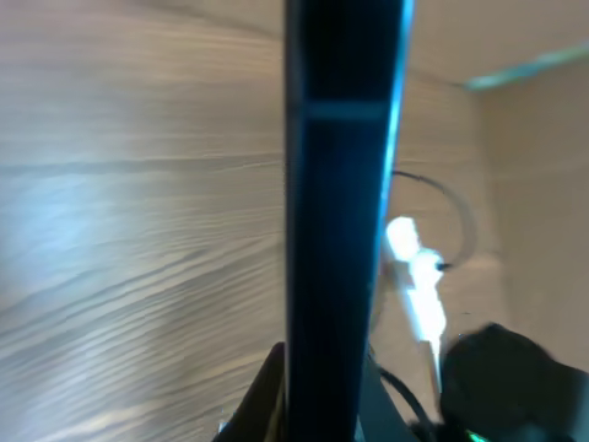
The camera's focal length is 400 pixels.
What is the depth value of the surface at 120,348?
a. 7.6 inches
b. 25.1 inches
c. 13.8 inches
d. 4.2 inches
c
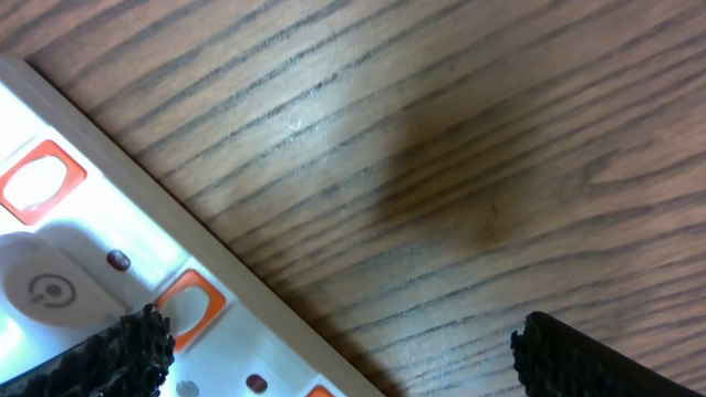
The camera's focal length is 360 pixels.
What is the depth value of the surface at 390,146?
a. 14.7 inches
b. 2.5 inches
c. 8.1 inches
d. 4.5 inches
d
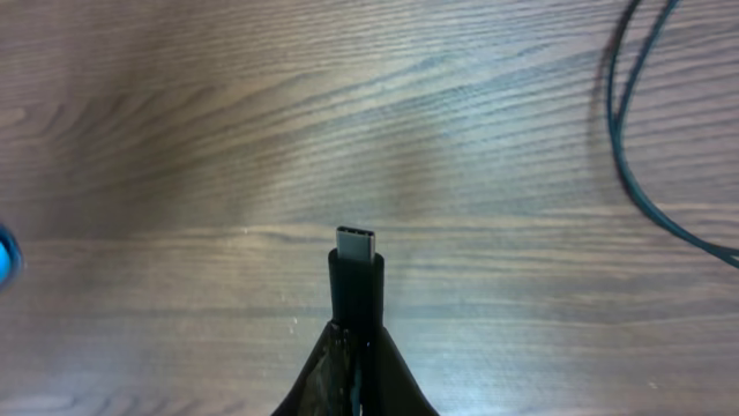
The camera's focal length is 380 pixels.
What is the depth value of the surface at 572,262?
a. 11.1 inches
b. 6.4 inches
a
